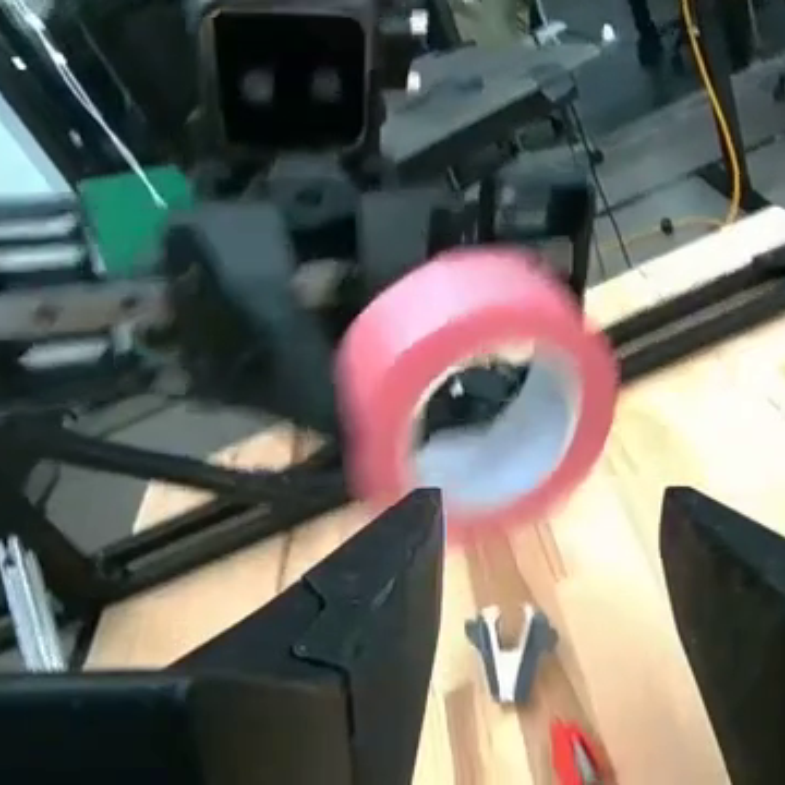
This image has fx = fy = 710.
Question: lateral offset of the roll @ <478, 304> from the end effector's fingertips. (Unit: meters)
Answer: left: 0.014 m

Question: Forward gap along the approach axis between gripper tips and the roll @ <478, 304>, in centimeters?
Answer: 3.2 cm

